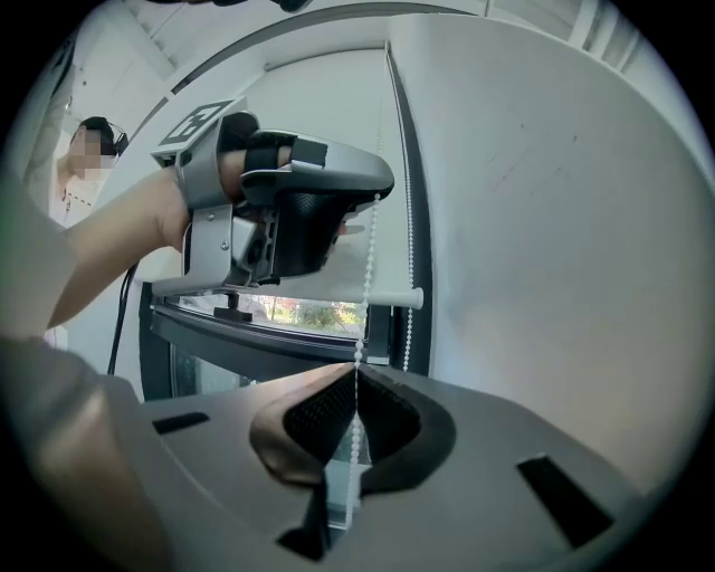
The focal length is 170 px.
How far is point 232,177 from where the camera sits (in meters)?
0.100

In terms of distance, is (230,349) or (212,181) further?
(230,349)

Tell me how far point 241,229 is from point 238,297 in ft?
1.029

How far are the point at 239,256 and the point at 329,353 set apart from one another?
0.626ft

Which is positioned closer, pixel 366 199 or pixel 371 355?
pixel 366 199

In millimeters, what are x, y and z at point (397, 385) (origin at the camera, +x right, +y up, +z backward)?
(15, -40, -60)

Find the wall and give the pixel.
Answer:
(536, 201)

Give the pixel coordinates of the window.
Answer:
(296, 317)

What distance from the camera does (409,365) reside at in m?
0.190

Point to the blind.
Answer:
(384, 276)

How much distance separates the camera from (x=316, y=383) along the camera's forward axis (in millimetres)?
62

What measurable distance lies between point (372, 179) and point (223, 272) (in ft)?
0.425

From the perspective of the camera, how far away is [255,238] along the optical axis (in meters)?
0.108

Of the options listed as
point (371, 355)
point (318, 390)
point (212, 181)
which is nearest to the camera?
point (318, 390)

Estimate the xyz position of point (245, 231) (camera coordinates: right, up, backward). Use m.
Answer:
(-0.079, 0.036, -0.102)

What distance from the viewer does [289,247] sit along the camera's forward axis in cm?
13.5

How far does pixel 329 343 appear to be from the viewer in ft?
0.846

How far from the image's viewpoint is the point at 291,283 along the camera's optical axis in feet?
0.652

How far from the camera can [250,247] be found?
0.106m

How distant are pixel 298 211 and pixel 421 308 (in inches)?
6.83
